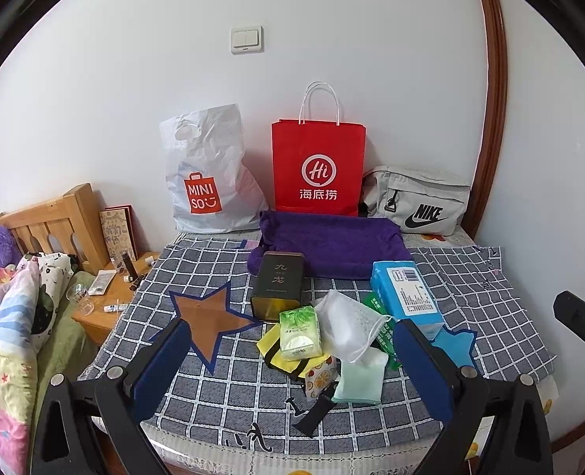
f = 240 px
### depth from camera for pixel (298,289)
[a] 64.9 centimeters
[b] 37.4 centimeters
b

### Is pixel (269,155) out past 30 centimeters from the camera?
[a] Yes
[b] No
a

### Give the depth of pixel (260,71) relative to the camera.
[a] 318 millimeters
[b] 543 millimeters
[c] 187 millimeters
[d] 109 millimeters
b

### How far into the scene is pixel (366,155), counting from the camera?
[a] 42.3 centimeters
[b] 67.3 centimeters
b

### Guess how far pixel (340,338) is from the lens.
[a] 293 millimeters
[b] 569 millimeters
a

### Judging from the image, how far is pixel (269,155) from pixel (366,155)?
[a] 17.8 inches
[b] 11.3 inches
b

